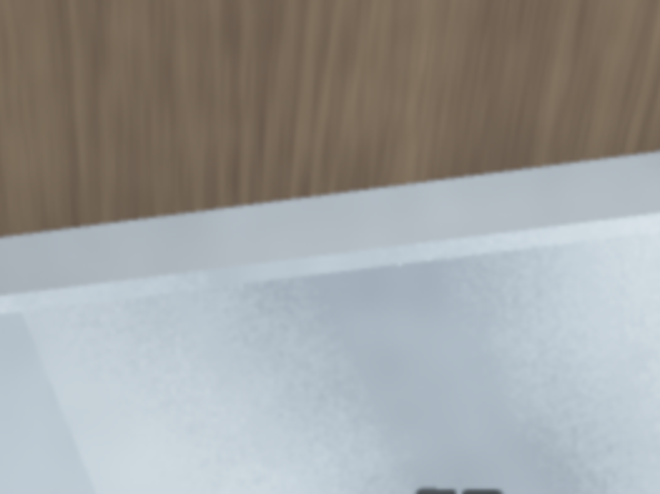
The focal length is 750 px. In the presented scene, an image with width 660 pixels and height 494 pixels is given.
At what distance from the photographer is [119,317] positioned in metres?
0.156

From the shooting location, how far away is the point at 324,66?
0.131 m

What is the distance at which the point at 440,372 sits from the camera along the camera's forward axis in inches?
5.85

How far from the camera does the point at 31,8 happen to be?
0.137 metres

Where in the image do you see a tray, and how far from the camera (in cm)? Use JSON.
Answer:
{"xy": [543, 377], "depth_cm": 14.5}

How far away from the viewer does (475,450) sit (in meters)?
0.155
